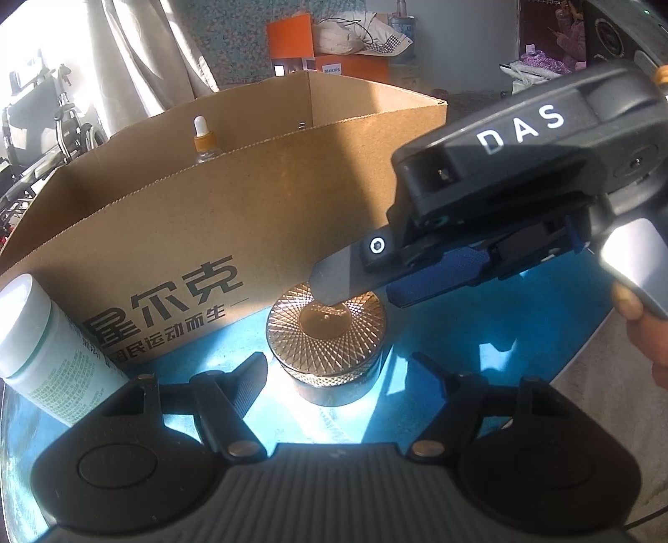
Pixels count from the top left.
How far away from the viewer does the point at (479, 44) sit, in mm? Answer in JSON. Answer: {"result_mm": 2058}
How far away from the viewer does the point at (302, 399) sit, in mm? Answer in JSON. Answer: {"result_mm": 163}
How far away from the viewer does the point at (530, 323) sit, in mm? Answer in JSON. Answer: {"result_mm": 183}
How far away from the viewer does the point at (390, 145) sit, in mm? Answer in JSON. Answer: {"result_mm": 170}
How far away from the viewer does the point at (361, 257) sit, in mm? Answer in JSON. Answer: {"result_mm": 110}
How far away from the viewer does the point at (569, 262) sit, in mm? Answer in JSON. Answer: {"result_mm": 218}
